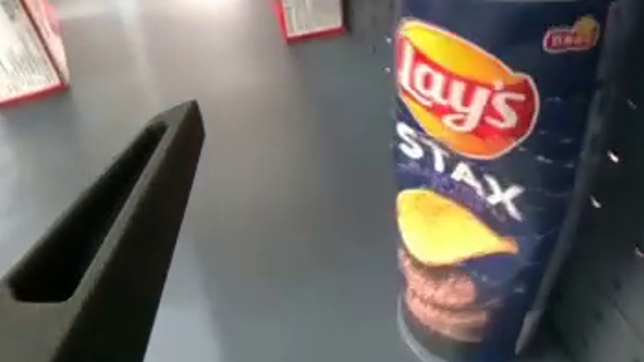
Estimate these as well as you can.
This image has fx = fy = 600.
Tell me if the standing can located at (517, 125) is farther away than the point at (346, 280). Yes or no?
no
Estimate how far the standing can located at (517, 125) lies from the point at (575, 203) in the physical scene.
roughly 5.0 centimetres
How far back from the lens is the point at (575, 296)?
roughly 26.9 centimetres
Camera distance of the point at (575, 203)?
roughly 19.9 centimetres
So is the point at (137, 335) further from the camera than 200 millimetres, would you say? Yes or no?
no
